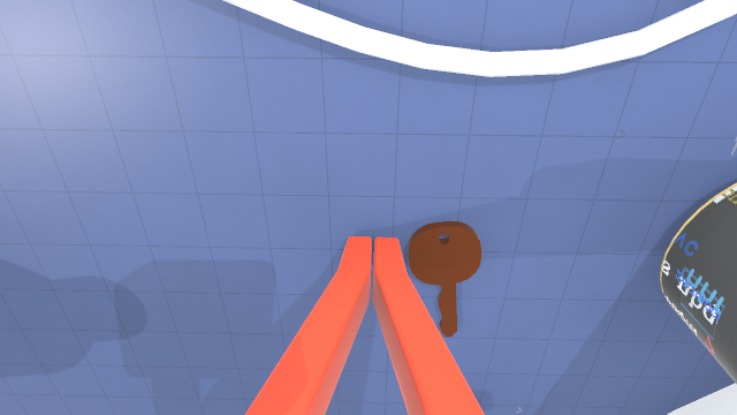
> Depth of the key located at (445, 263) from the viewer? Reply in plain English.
Its depth is about 5.6 inches.
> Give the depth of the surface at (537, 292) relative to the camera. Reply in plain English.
I'd say 5.9 inches.
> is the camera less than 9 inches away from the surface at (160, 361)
Yep
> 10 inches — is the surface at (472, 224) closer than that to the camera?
Yep
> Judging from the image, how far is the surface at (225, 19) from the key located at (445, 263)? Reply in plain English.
Roughly 3.8 inches in a straight line.
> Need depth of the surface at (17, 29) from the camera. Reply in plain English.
It's 4.3 inches away.
